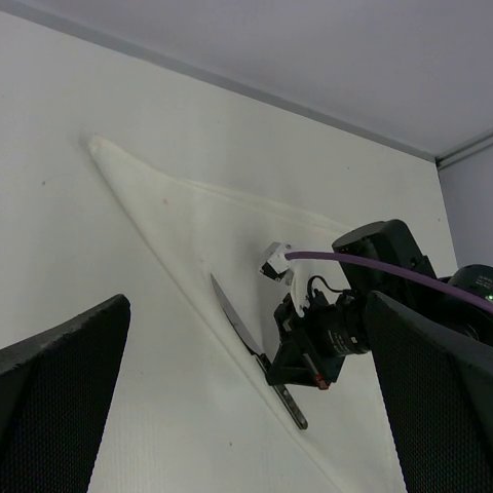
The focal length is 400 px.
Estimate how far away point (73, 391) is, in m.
0.102
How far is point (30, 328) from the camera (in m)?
0.388
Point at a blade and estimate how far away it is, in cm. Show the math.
Pixel: (225, 303)
Endpoints: (211, 283), (258, 355)
Span in pixels = √((258 - 211)² + (355 - 283)²) = 86 px
Actual span ≈ 10.9 cm
Distance = focal length · actual span / span in pixels = 400 · 10.9 / 86 = 50.7 cm
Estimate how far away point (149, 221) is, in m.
0.486
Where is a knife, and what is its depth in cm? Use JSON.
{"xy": [236, 323], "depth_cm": 51.0}
